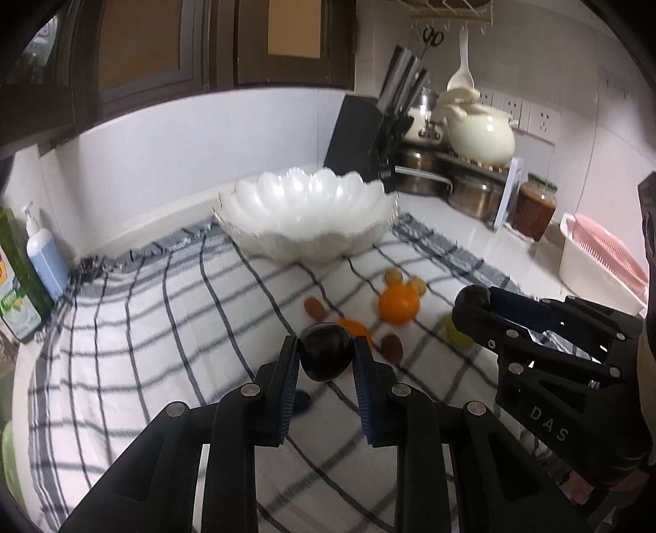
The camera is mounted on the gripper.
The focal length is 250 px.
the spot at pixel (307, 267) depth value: 0.340m
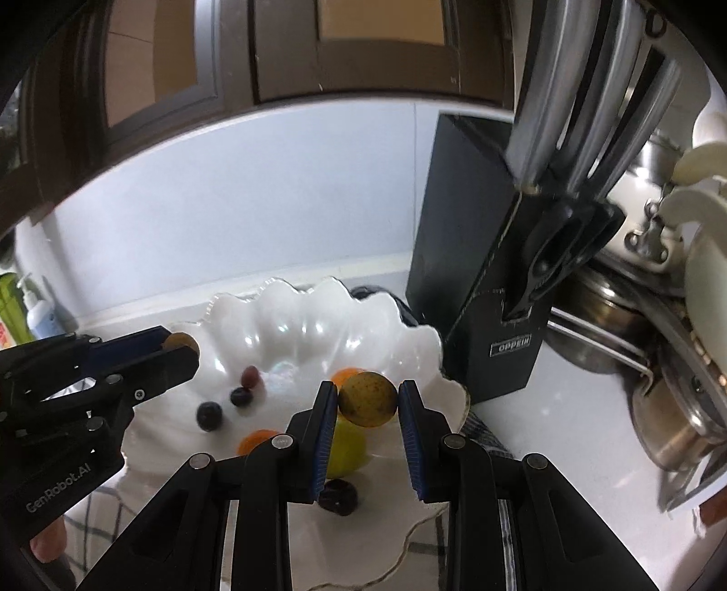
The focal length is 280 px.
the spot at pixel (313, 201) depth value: 0.291m
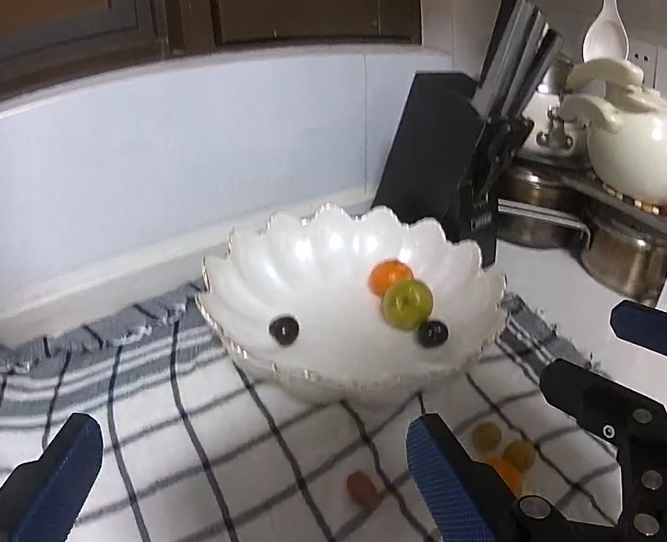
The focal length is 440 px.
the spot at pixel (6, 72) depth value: 0.380m
